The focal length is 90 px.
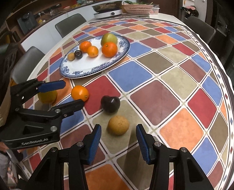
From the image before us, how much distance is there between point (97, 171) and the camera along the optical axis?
0.102 m

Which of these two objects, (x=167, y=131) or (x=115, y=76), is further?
(x=115, y=76)

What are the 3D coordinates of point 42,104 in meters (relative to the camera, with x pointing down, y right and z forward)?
(0.021, -0.199, 0.191)

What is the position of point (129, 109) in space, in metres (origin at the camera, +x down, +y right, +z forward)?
(0.024, 0.020, 0.147)

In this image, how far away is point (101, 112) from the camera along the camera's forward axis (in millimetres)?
153

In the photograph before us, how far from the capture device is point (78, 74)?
196mm

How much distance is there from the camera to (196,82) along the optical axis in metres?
0.152

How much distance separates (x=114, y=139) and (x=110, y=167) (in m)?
0.044

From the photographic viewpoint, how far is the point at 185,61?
0.618ft

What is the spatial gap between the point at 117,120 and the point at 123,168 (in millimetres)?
72

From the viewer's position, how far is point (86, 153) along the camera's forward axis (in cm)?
6.4

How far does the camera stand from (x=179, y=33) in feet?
0.958

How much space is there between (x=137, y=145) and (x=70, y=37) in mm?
615

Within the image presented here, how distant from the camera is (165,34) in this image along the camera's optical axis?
0.282 meters

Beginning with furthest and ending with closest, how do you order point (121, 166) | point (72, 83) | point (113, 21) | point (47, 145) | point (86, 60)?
1. point (113, 21)
2. point (86, 60)
3. point (72, 83)
4. point (47, 145)
5. point (121, 166)

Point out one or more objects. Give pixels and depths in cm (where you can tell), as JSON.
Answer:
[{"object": "blue-and-white plate", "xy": [81, 69], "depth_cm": 21.5}, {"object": "electric pan", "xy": [108, 9]}, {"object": "dark plum", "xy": [110, 104], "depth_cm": 13.3}, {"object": "yellow fruit", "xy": [47, 96], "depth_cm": 15.8}, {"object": "pink basket", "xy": [138, 8]}, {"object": "brown round fruit", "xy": [118, 125], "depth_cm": 11.4}]

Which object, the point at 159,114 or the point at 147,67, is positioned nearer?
the point at 159,114
